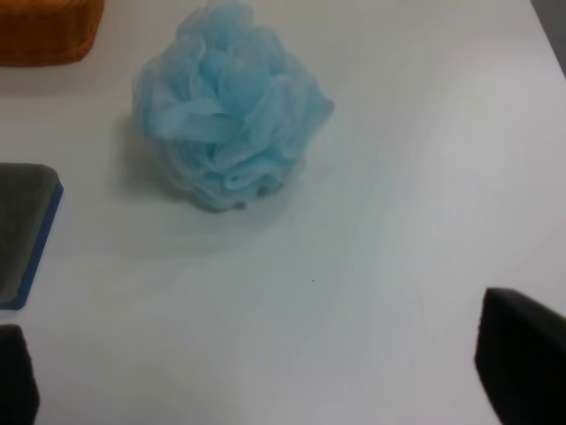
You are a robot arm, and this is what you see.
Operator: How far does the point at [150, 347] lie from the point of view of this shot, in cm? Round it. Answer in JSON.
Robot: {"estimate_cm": 25}
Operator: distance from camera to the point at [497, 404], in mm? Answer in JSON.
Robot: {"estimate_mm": 79}
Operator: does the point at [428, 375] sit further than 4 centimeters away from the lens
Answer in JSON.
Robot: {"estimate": true}
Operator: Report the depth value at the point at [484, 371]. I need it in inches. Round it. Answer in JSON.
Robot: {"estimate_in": 4}
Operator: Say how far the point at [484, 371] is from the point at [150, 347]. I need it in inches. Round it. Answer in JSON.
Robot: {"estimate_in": 7}
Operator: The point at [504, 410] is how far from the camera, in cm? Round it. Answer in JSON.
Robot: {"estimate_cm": 8}
